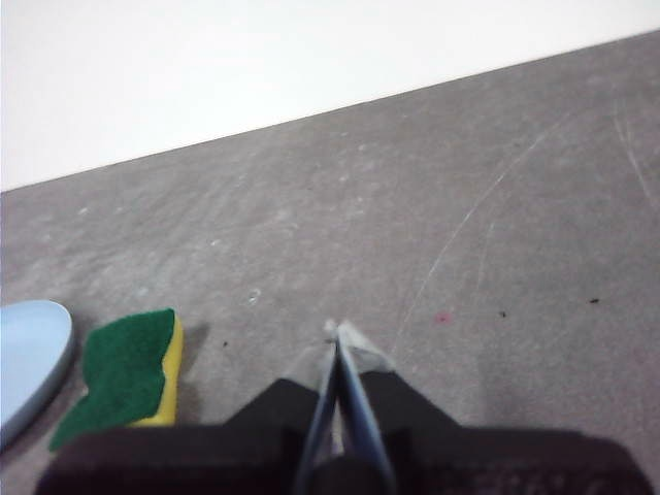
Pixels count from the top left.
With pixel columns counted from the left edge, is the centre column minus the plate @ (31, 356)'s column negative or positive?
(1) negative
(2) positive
2

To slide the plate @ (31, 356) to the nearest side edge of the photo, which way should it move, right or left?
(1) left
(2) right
1

